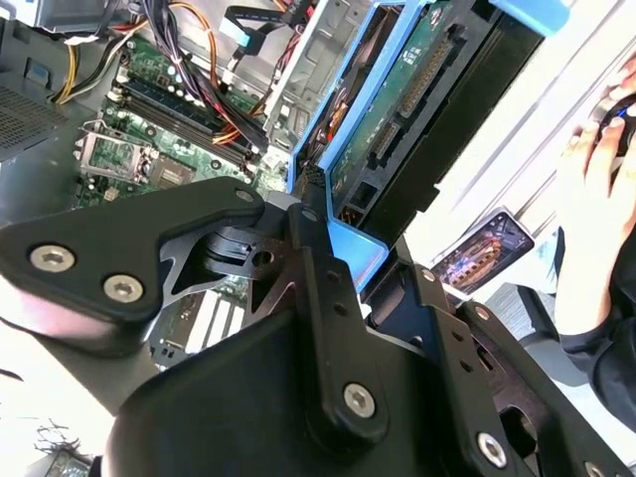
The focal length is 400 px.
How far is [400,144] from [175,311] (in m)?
0.42

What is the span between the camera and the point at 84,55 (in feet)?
1.27

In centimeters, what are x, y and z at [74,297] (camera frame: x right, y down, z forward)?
(-3.7, 0.9, 6.0)

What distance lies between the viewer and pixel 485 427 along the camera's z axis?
0.226 ft

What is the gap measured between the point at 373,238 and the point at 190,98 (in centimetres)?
32.9

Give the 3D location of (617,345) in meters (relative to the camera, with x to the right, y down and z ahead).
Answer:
(0.468, 0.169, 0.606)

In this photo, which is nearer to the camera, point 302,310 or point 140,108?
point 302,310

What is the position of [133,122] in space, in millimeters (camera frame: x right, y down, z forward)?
(-193, -120, 414)

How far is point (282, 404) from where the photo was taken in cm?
6.3

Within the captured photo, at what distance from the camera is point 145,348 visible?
0.231ft

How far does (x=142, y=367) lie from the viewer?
67mm

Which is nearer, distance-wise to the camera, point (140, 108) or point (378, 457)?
point (378, 457)

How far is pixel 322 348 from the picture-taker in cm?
7.0

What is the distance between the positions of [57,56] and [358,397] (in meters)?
0.47

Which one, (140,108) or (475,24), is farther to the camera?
(140,108)

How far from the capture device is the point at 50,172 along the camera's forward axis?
14.77 inches

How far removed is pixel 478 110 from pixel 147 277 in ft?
0.31

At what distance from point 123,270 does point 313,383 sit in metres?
0.04

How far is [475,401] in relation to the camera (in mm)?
74

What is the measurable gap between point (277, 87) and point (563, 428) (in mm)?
254

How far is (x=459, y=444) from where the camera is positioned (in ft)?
0.21

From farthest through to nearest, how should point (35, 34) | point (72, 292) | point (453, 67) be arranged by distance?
1. point (35, 34)
2. point (453, 67)
3. point (72, 292)

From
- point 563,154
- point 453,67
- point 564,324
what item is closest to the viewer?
point 453,67
